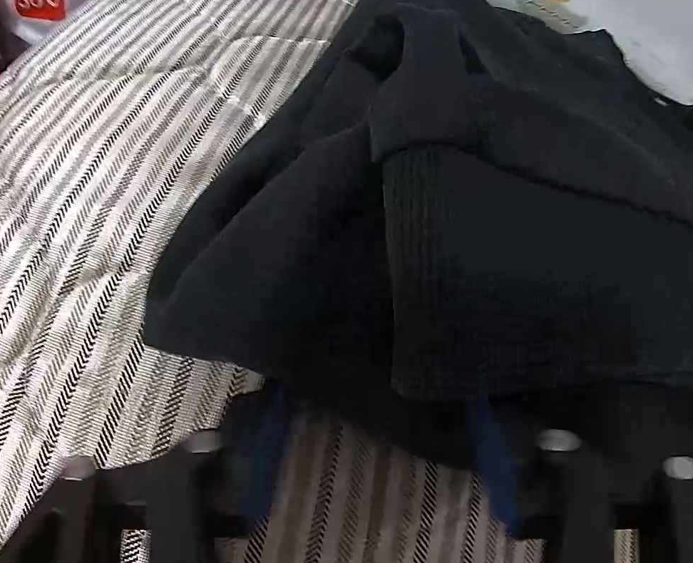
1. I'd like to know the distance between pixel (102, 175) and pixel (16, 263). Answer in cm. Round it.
approx 4 cm
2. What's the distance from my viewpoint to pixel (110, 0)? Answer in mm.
Roughly 185 mm.
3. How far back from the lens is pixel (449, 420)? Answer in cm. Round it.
Around 11 cm.
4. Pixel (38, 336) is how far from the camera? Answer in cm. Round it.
I'd estimate 10 cm.
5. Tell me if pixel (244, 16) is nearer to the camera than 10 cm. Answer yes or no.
no
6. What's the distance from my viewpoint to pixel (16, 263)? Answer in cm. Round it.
It's 11 cm away.
